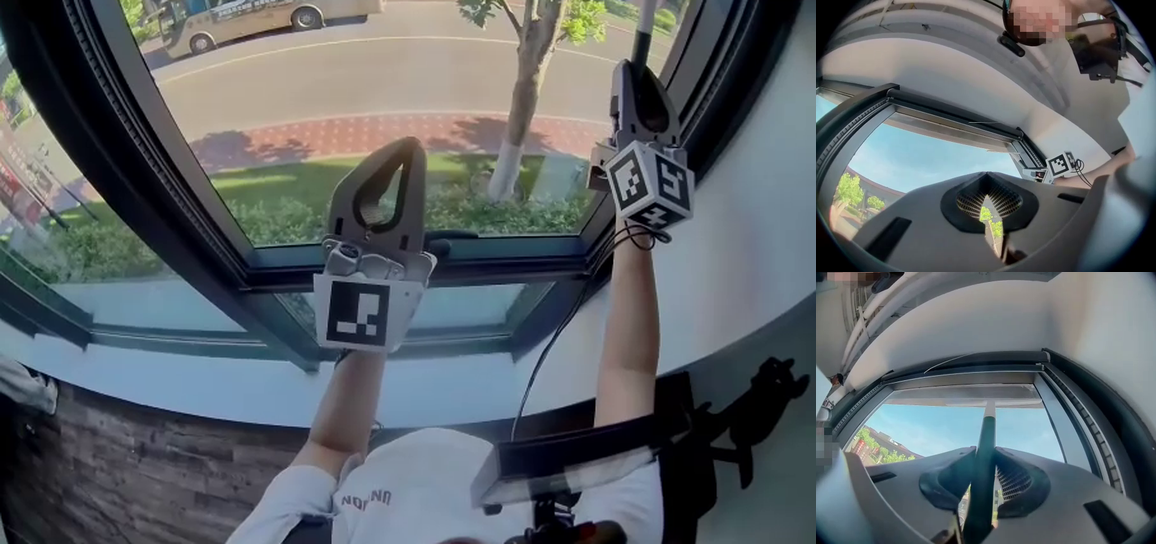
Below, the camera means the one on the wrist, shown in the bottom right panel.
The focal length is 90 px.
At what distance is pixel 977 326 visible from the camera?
0.273m

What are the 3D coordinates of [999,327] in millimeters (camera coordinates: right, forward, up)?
(49, 267, 285)

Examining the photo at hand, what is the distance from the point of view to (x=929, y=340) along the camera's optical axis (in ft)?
1.043

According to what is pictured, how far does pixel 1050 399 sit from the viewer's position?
0.646ft

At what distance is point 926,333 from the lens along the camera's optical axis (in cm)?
29.6

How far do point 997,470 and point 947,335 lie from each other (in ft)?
1.473

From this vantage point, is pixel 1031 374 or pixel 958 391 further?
pixel 958 391

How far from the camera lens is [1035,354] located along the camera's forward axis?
242 millimetres

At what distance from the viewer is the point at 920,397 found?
0.396 m

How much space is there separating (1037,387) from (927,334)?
19.28 inches

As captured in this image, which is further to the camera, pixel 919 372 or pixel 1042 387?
pixel 919 372

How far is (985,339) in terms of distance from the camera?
30.3 cm

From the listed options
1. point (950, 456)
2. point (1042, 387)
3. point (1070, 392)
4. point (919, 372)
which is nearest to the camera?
point (950, 456)

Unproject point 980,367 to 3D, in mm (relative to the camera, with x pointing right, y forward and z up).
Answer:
(-15, 256, 117)

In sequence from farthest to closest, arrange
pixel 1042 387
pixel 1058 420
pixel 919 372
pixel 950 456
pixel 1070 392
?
pixel 919 372, pixel 1042 387, pixel 1058 420, pixel 1070 392, pixel 950 456

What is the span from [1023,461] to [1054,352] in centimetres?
33.1

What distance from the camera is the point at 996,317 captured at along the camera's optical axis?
0.242 meters

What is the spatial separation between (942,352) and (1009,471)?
46.4cm

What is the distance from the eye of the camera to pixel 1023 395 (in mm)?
333

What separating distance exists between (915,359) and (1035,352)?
54.6 centimetres

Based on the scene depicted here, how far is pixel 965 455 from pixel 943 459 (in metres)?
0.023

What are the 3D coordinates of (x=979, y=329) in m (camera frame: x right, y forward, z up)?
(-0.024, 0.280, 0.287)

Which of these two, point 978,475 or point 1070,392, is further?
point 1070,392
